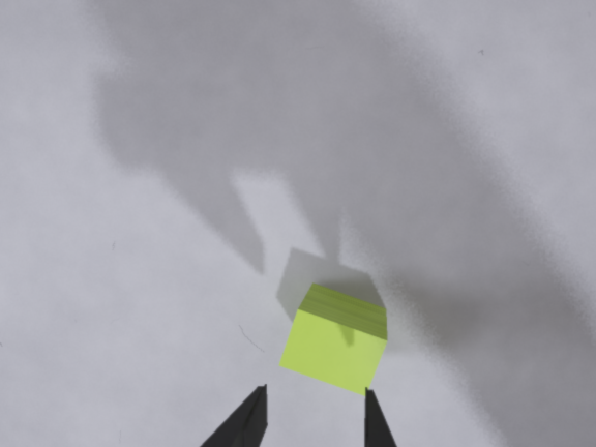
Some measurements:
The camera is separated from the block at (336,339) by 20.5 centimeters.
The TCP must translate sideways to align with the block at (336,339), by 0.6 centimeters right.
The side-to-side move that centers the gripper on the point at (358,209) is 1.5 centimeters right.
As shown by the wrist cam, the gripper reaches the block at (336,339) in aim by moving up.
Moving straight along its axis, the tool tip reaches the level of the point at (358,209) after 8.4 centimeters.
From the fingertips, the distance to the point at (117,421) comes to 17.5 centimeters.
